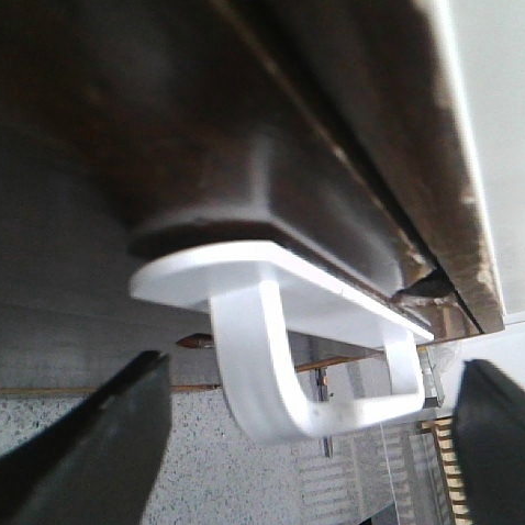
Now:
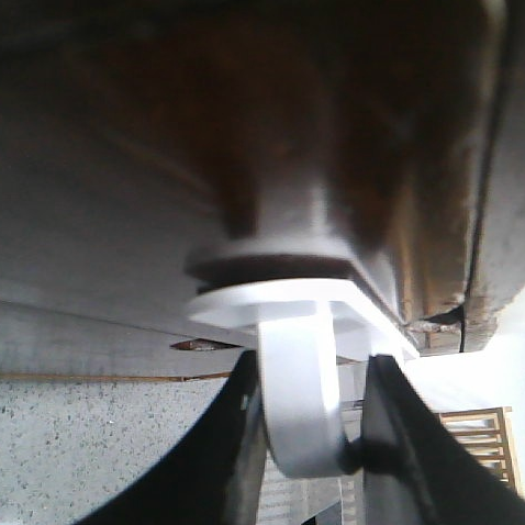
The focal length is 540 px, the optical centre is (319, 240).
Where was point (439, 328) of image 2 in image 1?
[433, 302]
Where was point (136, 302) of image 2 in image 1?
[110, 287]
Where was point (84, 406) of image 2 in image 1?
hidden
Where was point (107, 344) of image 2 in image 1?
[110, 343]
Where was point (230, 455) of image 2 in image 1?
on the gripper
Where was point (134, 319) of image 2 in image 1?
[119, 308]
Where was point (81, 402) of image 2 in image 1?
hidden
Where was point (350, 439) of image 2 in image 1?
moved
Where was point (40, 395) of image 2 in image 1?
hidden
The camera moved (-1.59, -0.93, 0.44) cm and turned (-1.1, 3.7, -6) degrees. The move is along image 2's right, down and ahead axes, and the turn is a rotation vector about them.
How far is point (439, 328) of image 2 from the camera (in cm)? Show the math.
Match in image 1: (433, 302)
Lens distortion: small
Without the rotation = (433, 302) rotated by (1.1, -3.7, 6) degrees = (390, 301)
Disparity in x = 390 - 439 = -49 px
Pixels from centre = 390 - 319 = 71 px
Depth = (focal length * move right - pixels from centre * move ahead) / disparity = (540 * (-1.59) - 71 * 0.44) / (-49) = (-858.6 - 31.24) / (-49) = -889.84 / (-49) = 18.2 cm
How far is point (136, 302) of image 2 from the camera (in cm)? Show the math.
Match in image 1: (110, 287)
Lens distortion: small
Without the rotation = (110, 287) rotated by (1.1, -3.7, 6) degrees = (66, 253)
Disparity in x = 66 - 136 = -70 px
Pixels from centre = 66 - 319 = -253 px
Depth = (focal length * move right - pixels from centre * move ahead) / disparity = (540 * (-1.59) - (-253) * 0.44) / (-70) = (-858.6 - (-111.32)) / (-70) = -747.28 / (-70) = 10.7 cm
